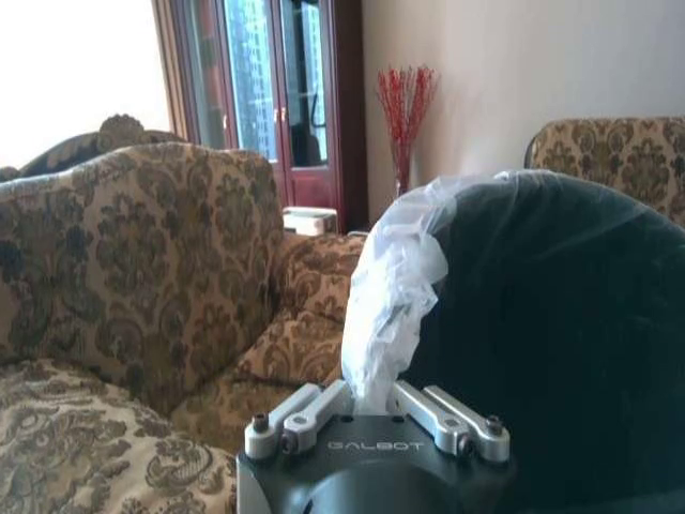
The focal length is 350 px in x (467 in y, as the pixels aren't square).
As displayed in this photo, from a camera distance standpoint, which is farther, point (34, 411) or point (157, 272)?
point (157, 272)

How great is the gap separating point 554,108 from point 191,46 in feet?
8.862

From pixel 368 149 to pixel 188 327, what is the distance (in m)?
1.905

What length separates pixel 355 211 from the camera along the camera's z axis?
2522mm

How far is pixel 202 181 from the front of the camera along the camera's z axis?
44.36 inches

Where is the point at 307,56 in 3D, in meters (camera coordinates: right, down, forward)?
(-0.260, -1.026, 2.328)

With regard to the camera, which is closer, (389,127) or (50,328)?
(50,328)

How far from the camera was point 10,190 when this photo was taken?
0.766 meters

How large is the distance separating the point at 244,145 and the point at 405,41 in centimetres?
132.4

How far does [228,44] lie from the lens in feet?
8.566

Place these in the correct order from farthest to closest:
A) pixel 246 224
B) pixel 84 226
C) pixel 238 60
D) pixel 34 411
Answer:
pixel 238 60 → pixel 246 224 → pixel 84 226 → pixel 34 411

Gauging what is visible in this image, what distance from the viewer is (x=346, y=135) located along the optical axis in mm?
2351

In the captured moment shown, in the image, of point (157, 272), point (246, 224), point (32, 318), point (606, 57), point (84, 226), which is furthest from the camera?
point (606, 57)

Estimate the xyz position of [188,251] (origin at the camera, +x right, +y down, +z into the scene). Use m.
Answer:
(-0.479, -0.019, 1.052)

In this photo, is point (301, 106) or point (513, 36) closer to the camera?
point (513, 36)

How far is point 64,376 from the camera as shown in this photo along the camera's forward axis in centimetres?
71.7

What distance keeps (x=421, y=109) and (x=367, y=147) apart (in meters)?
0.484

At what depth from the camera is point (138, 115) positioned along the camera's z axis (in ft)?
8.674

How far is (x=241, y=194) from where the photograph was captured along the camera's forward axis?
125.2 centimetres

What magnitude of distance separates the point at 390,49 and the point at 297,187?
981mm

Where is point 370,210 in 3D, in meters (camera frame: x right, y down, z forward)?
(0.192, -0.289, 2.716)

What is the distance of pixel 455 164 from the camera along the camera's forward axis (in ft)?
7.750

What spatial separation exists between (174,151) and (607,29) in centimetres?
220.8
